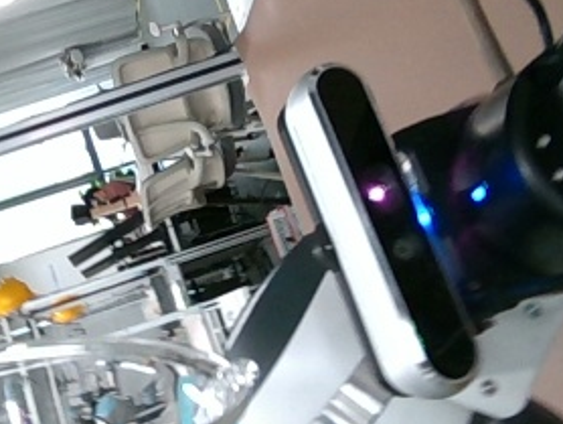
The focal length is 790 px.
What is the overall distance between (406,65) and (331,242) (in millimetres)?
553

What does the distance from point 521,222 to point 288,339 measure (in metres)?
0.079

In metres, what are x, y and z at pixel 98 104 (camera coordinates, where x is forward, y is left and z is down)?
(1.274, 0.304, -0.179)

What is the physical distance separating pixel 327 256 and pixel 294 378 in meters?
0.041

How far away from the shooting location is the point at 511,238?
0.779 feet

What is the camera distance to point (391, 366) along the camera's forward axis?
211 millimetres

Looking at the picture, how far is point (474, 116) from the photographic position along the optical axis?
24.8 centimetres

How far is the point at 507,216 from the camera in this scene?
0.771ft

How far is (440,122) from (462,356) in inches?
3.19

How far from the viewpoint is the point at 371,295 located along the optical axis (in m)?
0.220

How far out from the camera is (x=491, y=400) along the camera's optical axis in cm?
25.8

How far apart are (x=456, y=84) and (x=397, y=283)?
0.499 metres

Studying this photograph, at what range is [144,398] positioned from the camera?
0.403 ft

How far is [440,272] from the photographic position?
0.716ft

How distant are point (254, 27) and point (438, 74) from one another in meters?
0.546

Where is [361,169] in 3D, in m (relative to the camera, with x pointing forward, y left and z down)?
(0.223, -0.021, -0.012)

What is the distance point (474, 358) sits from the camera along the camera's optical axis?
21.3 cm

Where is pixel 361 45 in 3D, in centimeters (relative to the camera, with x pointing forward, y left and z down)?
(84.1, -8.0, -17.3)
